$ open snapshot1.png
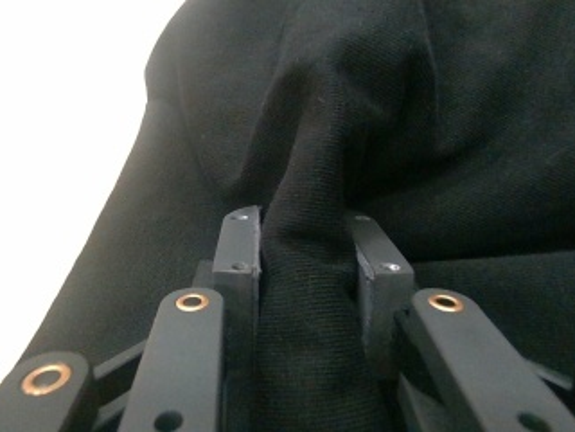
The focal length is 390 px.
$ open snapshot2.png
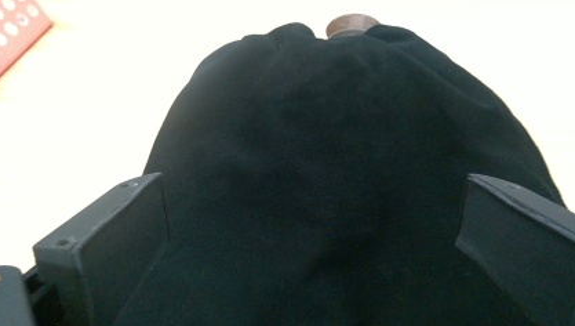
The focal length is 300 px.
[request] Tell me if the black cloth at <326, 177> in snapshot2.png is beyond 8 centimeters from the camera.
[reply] Yes
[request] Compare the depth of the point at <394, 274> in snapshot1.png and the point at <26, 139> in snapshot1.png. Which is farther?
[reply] The point at <26, 139> in snapshot1.png
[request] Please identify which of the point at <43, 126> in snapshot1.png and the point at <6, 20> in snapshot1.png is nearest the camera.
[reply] The point at <43, 126> in snapshot1.png
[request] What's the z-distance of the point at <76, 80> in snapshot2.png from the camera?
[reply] 26.5 centimeters
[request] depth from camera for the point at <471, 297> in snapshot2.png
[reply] 13.4 centimeters
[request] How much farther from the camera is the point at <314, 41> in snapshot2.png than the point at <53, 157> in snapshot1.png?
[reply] 2.5 centimeters
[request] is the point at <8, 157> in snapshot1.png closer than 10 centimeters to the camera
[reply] No
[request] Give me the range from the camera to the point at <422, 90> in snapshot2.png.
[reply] 16.3 centimeters
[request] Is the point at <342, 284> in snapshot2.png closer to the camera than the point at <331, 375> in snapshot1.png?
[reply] No
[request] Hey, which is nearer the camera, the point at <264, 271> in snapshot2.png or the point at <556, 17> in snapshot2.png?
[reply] The point at <264, 271> in snapshot2.png
